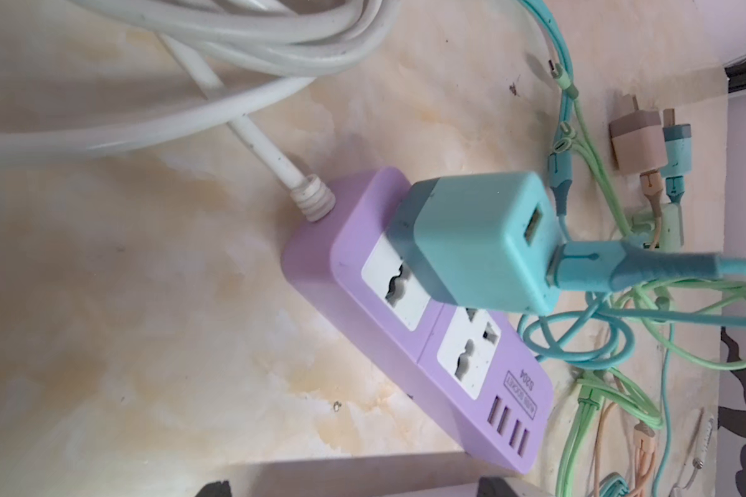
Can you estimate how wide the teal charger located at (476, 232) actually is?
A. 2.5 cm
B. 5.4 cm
B
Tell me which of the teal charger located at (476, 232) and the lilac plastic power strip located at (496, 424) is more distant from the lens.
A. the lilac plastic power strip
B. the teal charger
A
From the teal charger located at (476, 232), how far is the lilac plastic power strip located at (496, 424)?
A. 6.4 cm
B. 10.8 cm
B
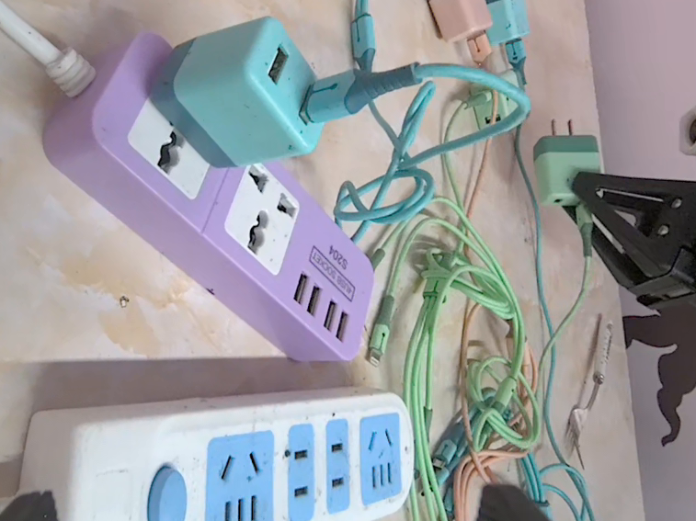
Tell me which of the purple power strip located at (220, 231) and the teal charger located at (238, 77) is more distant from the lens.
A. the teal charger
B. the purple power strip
B
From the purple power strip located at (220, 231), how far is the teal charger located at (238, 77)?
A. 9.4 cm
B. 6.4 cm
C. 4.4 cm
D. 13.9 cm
B
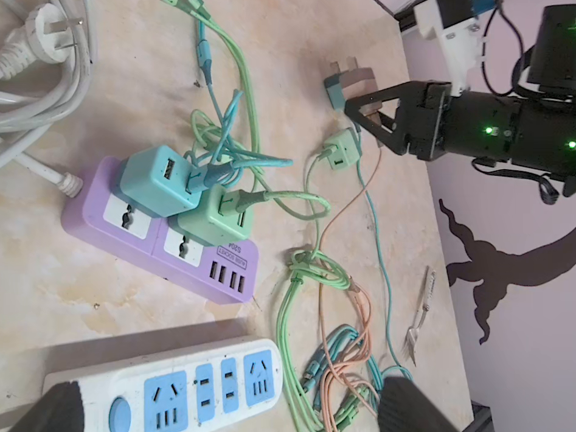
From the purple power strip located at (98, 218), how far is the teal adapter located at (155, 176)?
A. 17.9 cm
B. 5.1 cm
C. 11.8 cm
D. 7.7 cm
B
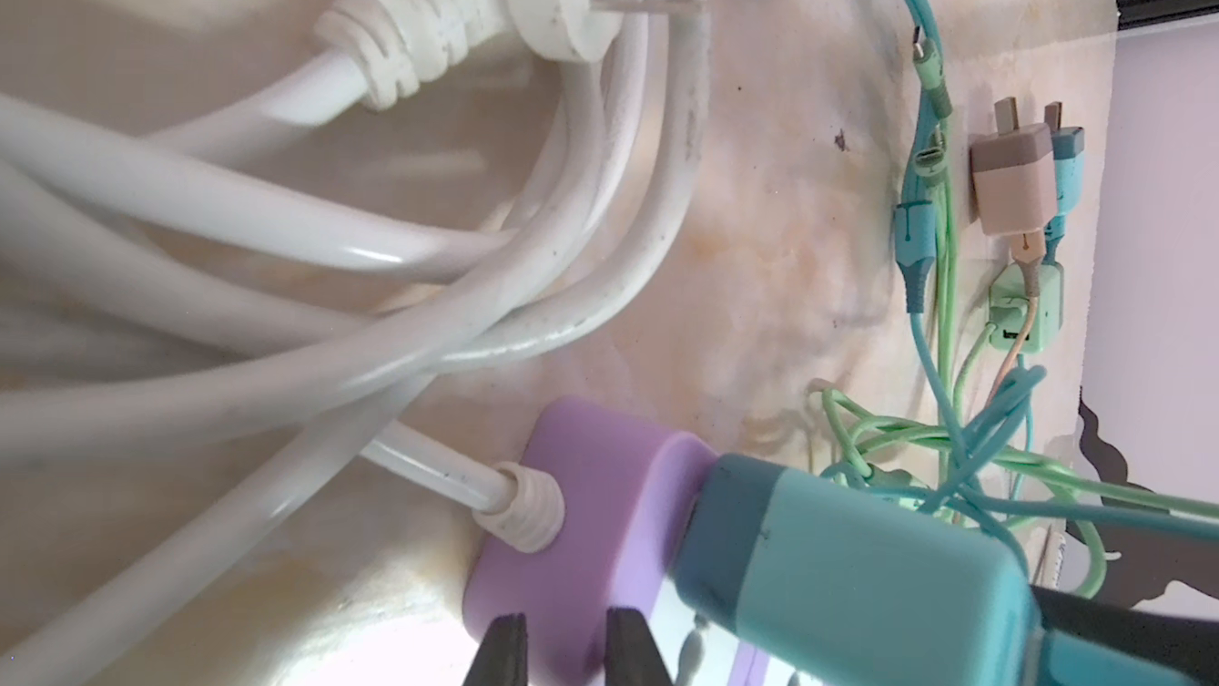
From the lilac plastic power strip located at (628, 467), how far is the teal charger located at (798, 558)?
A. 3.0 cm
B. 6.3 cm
A
